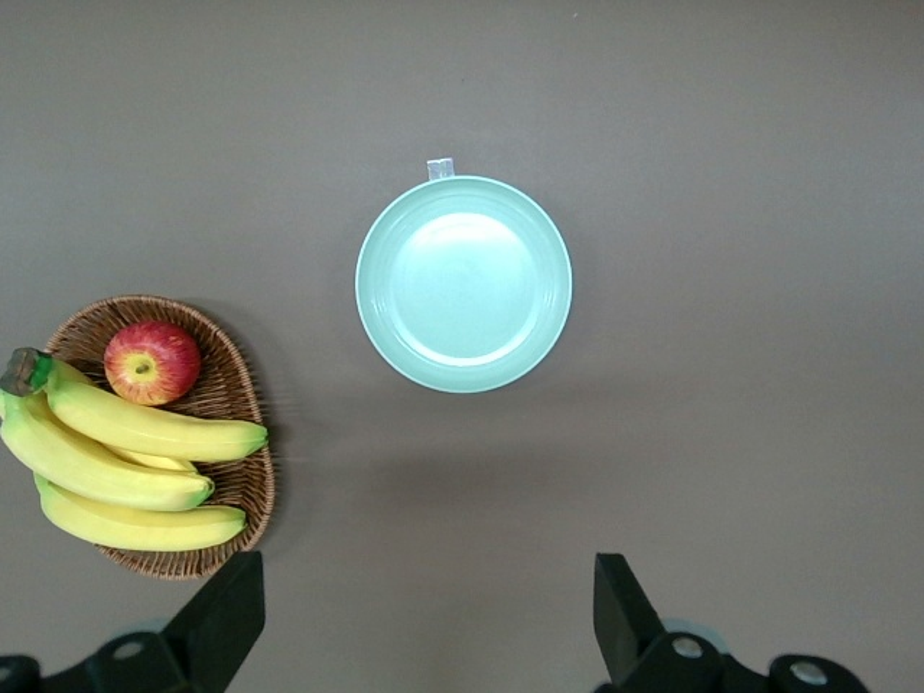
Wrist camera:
pre-approach TCP alignment for the plate near column 464, row 267: Right: 0.007 m / up: 0.110 m.
pre-approach TCP alignment for the red apple: Left: 0.260 m / up: 0.028 m.
lateral move to align with the brown woven basket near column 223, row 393: Left: 0.225 m.
remaining stroke from the fingertips to the brown woven basket: 0.373 m.
the plate near column 464, row 267 along-axis offset from the gripper tips: 0.374 m.
TCP to the red apple along tool axis: 0.316 m.
